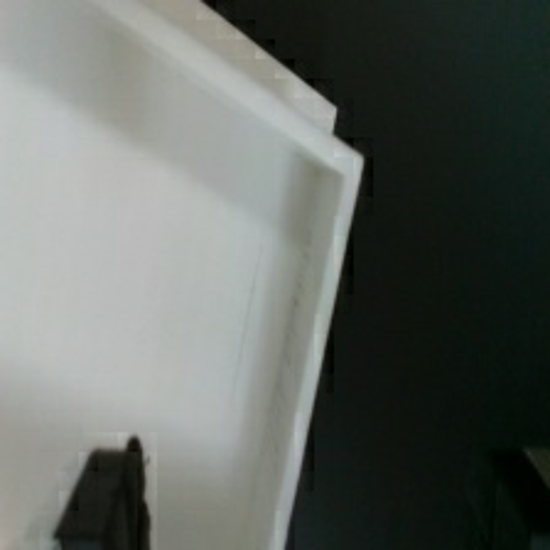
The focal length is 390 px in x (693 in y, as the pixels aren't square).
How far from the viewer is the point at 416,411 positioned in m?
0.26

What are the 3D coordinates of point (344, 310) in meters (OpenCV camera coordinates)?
(0.040, 0.014, 0.237)

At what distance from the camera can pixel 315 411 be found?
240 mm

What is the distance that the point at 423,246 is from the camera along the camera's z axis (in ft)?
0.80

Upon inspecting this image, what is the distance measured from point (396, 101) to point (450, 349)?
0.325ft

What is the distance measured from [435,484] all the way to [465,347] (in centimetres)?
5.6

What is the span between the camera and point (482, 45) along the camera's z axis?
239mm

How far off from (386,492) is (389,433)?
2.3cm

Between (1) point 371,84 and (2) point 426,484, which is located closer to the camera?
(1) point 371,84

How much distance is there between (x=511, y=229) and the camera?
25.7 centimetres

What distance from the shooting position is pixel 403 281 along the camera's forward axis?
0.800ft

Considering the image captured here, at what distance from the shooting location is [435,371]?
0.26m

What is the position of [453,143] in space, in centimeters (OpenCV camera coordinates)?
(10.8, -4.4, 24.2)

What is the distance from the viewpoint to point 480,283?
25.6 cm

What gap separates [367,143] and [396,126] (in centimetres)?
2.0

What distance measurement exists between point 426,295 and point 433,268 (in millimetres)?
11

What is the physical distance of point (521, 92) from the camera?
9.76 inches

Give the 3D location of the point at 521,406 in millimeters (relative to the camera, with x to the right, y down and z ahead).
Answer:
(170, 53, 272)

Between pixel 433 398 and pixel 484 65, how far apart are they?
123mm

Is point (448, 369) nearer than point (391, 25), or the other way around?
point (391, 25)
